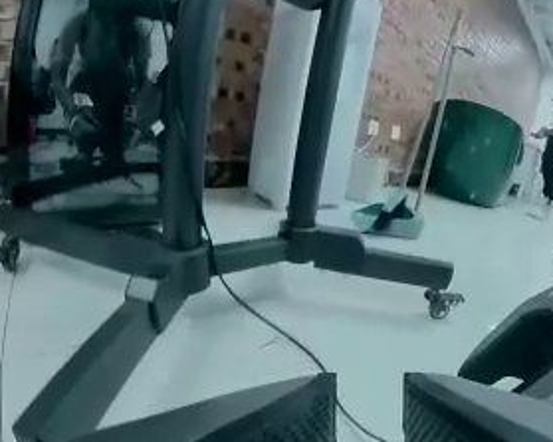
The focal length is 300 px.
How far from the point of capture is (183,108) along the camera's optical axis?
32.8 cm

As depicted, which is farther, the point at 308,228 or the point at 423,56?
the point at 423,56

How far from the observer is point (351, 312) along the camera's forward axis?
50.5cm

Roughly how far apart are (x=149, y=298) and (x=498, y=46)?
3.655m

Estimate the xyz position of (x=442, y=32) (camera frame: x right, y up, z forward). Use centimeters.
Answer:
(113.2, 143.8, 177.8)

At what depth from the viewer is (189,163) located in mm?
348

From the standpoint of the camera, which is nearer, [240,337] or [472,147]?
[240,337]

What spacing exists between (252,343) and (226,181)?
0.951 metres

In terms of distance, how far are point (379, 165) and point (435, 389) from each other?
1.332 meters

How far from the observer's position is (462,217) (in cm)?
140.3

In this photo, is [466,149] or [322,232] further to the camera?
[466,149]

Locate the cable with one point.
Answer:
(274,328)

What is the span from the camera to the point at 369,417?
293 millimetres

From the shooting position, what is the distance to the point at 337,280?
0.614 metres

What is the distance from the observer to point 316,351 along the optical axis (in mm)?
405

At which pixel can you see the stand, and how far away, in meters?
[205,260], 0.387 meters

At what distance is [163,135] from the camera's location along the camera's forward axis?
34.7cm

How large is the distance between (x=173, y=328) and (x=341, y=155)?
882 mm

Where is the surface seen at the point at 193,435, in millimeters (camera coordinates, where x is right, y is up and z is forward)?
(-25, -56, 72)
